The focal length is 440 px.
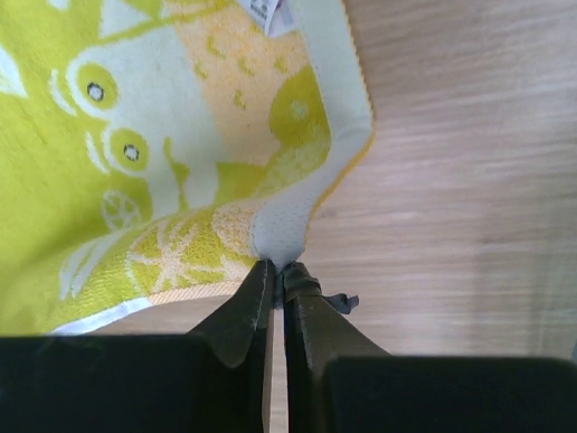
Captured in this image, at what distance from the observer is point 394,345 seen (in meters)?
0.278

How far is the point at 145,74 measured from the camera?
0.709 ft

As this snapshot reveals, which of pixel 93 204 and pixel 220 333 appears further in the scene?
pixel 93 204

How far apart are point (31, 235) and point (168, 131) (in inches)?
5.65

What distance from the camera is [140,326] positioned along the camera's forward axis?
325 millimetres

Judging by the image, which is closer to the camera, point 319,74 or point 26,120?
point 319,74

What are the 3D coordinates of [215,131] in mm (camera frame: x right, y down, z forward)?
(-38, -44, 225)

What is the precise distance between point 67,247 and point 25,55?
12.3 centimetres

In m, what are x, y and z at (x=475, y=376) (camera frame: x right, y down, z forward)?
(0.014, 0.012, 0.033)

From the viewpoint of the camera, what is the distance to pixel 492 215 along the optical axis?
21.3 cm

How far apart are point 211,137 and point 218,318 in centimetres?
15.0

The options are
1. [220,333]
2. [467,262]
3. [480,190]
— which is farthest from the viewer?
[467,262]

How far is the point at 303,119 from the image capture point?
20.8cm

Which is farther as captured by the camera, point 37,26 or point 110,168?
point 110,168

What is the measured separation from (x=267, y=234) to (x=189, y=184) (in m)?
0.105

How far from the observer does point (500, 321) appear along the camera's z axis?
0.811 ft

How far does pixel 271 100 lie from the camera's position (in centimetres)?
20.8

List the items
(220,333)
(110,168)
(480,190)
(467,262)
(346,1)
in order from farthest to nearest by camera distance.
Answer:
(110,168) → (467,262) → (480,190) → (346,1) → (220,333)

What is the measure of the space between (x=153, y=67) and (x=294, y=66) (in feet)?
0.232

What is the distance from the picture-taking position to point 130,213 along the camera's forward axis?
0.867ft

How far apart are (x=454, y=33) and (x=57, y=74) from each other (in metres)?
0.195

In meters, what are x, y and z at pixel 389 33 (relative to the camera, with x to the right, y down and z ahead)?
(0.042, -0.076, 0.180)

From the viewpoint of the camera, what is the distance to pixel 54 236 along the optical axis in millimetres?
293
